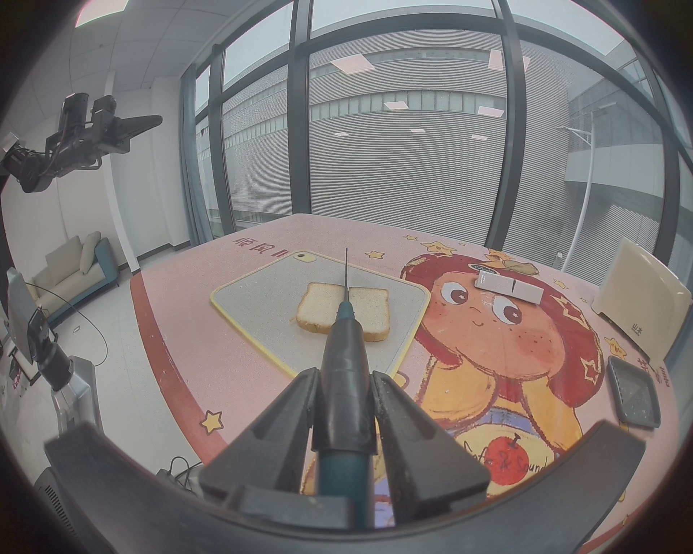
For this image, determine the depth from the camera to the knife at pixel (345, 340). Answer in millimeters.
around 107 millimeters

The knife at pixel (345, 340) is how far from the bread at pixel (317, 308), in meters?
around 0.099 meters

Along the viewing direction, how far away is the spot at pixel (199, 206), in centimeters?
around 232.8 centimeters

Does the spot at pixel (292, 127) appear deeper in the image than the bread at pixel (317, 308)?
yes

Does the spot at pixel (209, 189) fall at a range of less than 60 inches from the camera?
no

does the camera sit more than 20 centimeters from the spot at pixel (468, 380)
no

